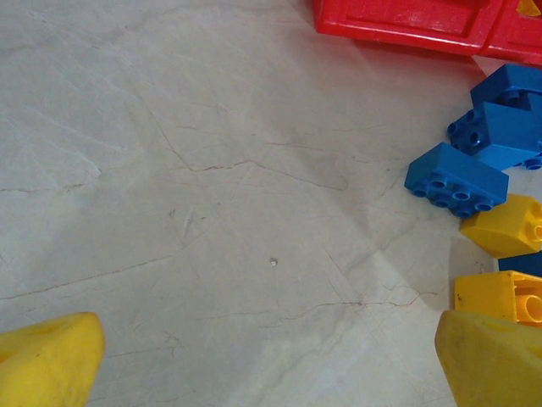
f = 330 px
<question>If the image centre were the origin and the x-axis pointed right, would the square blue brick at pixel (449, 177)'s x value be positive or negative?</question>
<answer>positive</answer>
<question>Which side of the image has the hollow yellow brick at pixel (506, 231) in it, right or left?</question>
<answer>right</answer>
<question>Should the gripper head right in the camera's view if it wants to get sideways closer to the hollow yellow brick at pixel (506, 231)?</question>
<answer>yes</answer>
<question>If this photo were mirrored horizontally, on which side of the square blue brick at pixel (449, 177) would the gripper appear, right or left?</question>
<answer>right</answer>
